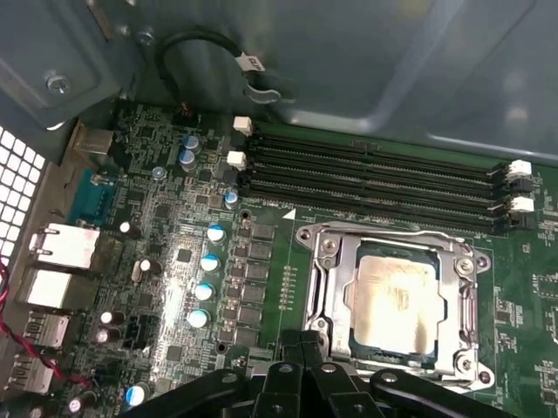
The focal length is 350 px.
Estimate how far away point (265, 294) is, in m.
0.171
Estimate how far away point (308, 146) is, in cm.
19.0
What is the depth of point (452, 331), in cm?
16.3
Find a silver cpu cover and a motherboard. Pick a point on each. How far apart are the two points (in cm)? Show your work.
Silver cpu cover: at (382, 311), depth ~ 16.4 cm
Motherboard: at (202, 293), depth ~ 16.1 cm
Gap across the image ~ 8.5 cm
Depth gap = 16.4 - 16.1 = 0.3 cm
Distance = sqrt(gap across the image**2 + depth gap**2) = sqrt(8.5**2 + 0.3**2) = 8.5 cm
